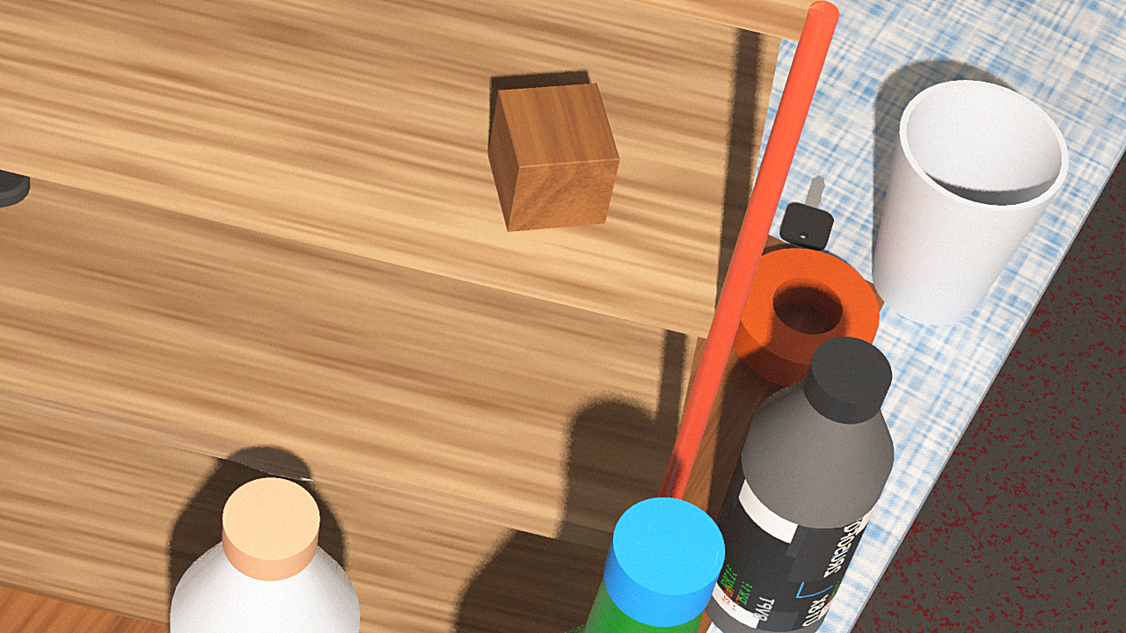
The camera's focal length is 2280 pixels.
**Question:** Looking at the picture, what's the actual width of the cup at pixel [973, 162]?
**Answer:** Maybe 2.7 inches.

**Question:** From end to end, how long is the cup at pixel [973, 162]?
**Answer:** 4.4 inches or so.

